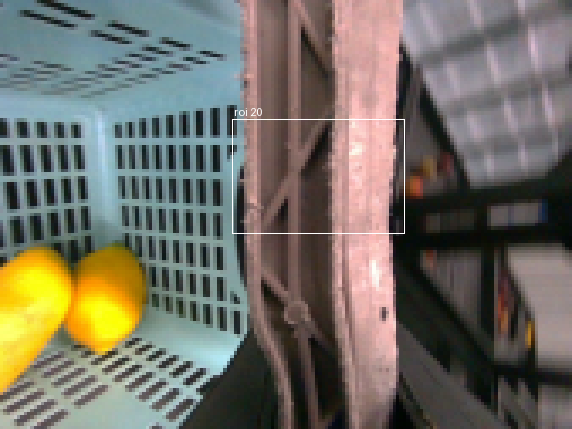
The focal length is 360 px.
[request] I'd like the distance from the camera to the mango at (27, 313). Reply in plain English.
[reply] The distance between the lens and the mango at (27, 313) is 9.4 in.
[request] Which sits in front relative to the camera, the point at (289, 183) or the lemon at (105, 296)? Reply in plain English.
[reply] The nearer to the camera, of the point at (289, 183) and the lemon at (105, 296), is the point at (289, 183).
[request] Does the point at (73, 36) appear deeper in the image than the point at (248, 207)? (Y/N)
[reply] Y.
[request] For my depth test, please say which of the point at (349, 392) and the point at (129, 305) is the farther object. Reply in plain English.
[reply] Of the point at (349, 392) and the point at (129, 305), the camera is farther from the point at (129, 305).
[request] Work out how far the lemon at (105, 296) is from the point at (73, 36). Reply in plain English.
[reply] The estimated distance from the point at (73, 36) to the lemon at (105, 296) is 8.0 in.
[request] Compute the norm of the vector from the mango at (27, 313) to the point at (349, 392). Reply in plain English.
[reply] The segment joining the mango at (27, 313) and the point at (349, 392) has a length of 10.1 in.
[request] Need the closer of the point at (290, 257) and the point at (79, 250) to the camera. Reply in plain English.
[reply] Of the point at (290, 257) and the point at (79, 250), the one in front from the camera's view is the point at (290, 257).
